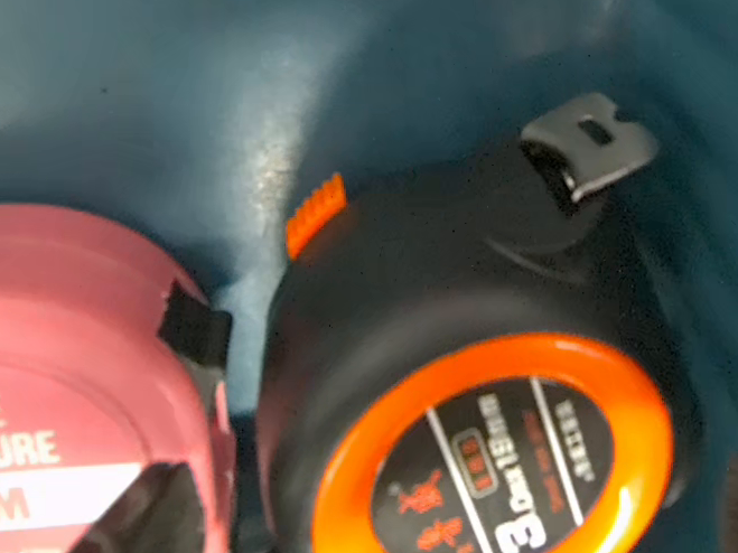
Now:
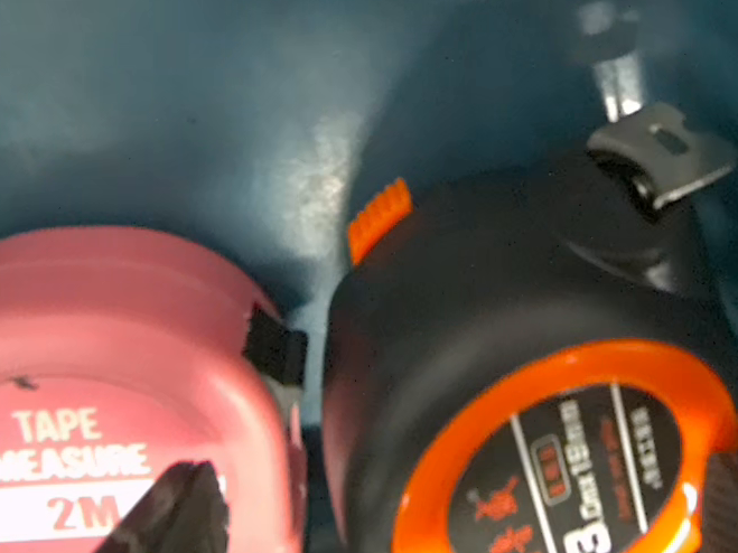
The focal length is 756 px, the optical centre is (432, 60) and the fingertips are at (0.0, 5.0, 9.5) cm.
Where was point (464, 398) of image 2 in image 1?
[383, 388]
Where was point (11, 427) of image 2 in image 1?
out of view
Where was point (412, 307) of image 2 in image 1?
[340, 299]
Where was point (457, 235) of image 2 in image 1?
[386, 230]
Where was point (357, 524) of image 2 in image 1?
[284, 515]
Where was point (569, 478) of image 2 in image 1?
[495, 471]
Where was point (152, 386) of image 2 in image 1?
[61, 371]
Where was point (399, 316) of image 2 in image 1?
[327, 307]
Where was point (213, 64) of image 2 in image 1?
[126, 31]
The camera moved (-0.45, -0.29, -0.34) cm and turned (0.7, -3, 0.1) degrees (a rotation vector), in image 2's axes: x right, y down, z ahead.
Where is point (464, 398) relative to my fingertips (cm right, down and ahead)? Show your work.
Same point in image 1: (383, 388)
Lens distortion: small
With the camera's turn undone = (383, 388) rotated by (-0.7, 3, -0.1) degrees = (423, 398)
Shift in x = 423 - 464 = -41 px
Pixels from centre = 423 - 432 = -9 px
Depth = (focal length · move right - pixels from centre · move ahead) / shift = (756 · (-0.45) - (-9) · (-0.34)) / (-41) = (-340.2 - 3.06) / (-41) = -343.26 / (-41) = 8.4 cm
Right of the camera ≈ 0.3 cm
Down from the camera ≈ 3.5 cm
Offset = (right, down, depth) - fingertips = (0.3, 3.5, 8.4) - (0.0, 5.0, 9.5) = (0.3, -1.5, -1.1) cm
Between the fingers? no
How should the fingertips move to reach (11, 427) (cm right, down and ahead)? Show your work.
Same point in image 1: out of view, so can't triangulate
Depth by eye ≈ 10.0 cm
Right of the camera ≈ -5.6 cm
Down from the camera ≈ 4.6 cm
Offset = (right, down, depth) - fingertips = (-5.6, 4.6, 10.0) - (0.0, 5.0, 9.5) = (-5.6, -0.4, 0.5) cm
Between the fingers? no
